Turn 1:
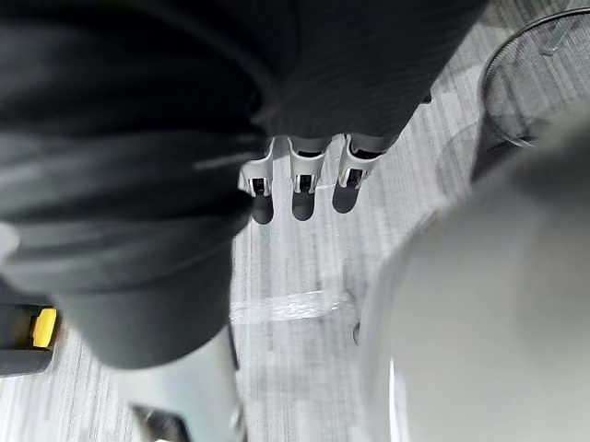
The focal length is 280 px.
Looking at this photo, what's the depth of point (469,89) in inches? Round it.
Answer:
25 in
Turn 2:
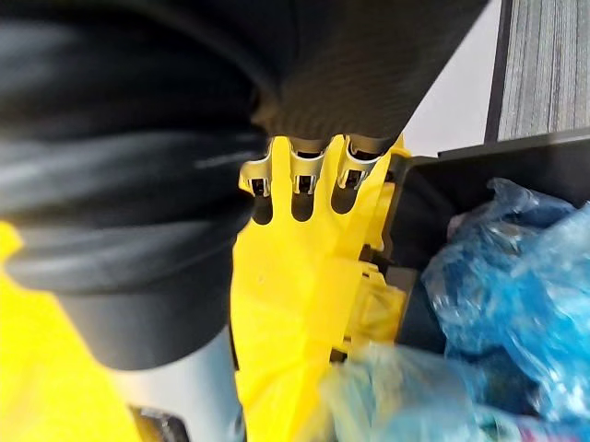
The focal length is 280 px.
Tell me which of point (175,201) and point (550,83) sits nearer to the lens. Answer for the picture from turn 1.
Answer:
Point (175,201)
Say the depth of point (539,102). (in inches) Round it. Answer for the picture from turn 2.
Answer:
23 in
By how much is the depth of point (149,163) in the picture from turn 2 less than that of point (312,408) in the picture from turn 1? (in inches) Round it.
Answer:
21 in
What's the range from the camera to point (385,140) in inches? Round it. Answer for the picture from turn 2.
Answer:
4 in
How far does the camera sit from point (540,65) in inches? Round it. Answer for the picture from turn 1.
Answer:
23 in
